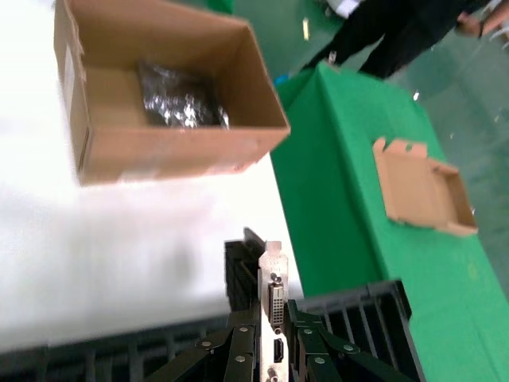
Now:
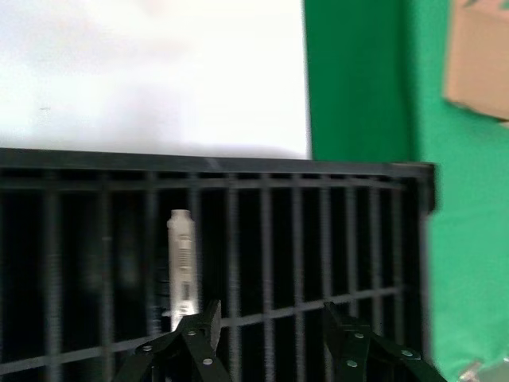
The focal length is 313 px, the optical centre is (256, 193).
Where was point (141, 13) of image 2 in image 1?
[164, 196]
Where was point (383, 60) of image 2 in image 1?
[335, 194]
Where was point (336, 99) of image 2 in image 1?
[303, 225]
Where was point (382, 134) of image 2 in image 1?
[348, 251]
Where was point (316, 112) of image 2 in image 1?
hidden
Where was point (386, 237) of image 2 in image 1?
[380, 346]
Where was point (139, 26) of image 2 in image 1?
[164, 206]
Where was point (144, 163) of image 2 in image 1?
[201, 322]
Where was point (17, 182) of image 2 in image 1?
[111, 356]
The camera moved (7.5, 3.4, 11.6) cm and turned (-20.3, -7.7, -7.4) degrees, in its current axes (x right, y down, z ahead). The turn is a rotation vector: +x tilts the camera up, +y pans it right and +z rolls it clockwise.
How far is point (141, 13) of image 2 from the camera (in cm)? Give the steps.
In image 1: (164, 196)
Lens distortion: small
Corrected for the turn = (164, 196) rotated by (20.3, 7.7, 7.4) degrees = (212, 72)
Disparity in x = 212 - 141 = 71 px
Pixels from centre = 212 - 256 = -44 px
Depth = (focal length · move right - pixels from centre · move ahead) / disparity = (313 · 7.5 - (-44) · 11.6) / 71 = (2347.5 - (-510.4)) / 71 = 2857.9 / 71 = 40.3 cm
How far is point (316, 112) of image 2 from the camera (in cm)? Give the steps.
In image 1: hidden, so can't triangulate
Depth by eye ≈ 88.6 cm
